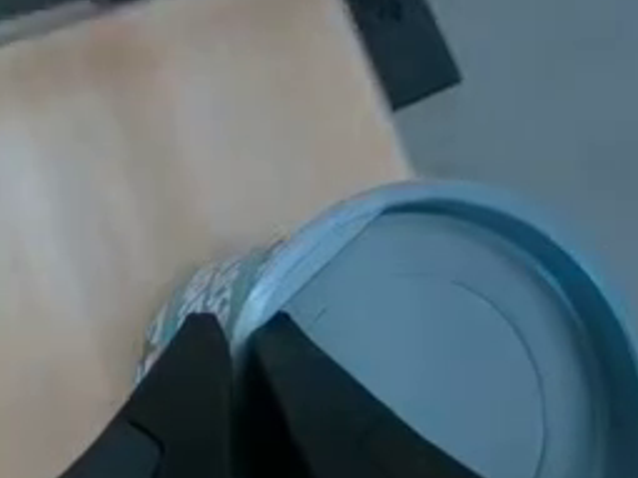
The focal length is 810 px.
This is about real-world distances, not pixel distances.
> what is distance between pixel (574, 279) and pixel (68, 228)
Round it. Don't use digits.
eight inches
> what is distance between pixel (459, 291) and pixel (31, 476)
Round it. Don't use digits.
eight inches
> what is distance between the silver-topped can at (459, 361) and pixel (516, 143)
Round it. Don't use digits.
forty-eight inches
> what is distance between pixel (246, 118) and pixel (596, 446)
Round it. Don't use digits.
nine inches
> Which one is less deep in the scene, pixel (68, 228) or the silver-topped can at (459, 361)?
the silver-topped can at (459, 361)
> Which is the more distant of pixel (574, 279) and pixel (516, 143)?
pixel (516, 143)
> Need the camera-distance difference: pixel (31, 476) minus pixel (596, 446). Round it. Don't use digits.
five inches
